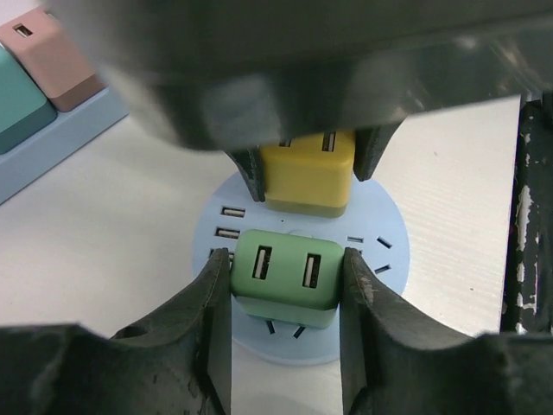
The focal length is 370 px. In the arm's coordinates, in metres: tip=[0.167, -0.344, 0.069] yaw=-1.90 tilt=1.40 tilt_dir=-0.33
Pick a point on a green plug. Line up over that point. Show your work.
Green plug: at (287, 265)
Spot straight below the gripper: (289, 255)
Offset right in the image ~ -0.001 m
Offset up in the image ~ -0.011 m
Image right, in the arm's axes = (cos(yaw), sin(yaw)) = (cos(-1.90), sin(-1.90)) = (-0.323, -0.946)
Image up, in the arm's axes = (-sin(yaw), cos(yaw)) = (0.946, -0.323)
Move = offset right * image right + offset up * image up = -0.001 * (-0.323, -0.946) + (-0.011) * (0.946, -0.323) = (-0.010, 0.004) m
Goal = tip + move = (0.167, -0.344) + (-0.010, 0.004) = (0.157, -0.340) m
Distance to move = sqrt((-0.010)**2 + 0.004**2) = 0.011 m
Lined up before moving (within 0.02 m)? 0.011 < 0.02, so yes
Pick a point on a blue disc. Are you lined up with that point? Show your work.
Blue disc: at (368, 229)
Spot straight below the gripper: (289, 255)
Offset right in the image ~ 0.041 m
Offset up in the image ~ 0.029 m
Image right, in the arm's axes = (cos(yaw), sin(yaw)) = (cos(-1.90), sin(-1.90)) = (-0.323, -0.946)
Image up, in the arm's axes = (-sin(yaw), cos(yaw)) = (0.946, -0.323)
Move = offset right * image right + offset up * image up = 0.041 * (-0.323, -0.946) + 0.029 * (0.946, -0.323) = (0.014, -0.048) m
Goal = tip + move = (0.167, -0.344) + (0.014, -0.048) = (0.181, -0.392) m
Distance to move = sqrt(0.014**2 + (-0.048)**2) = 0.050 m
Lined up (within 0.02 m)? 0.050 >= 0.02, so no
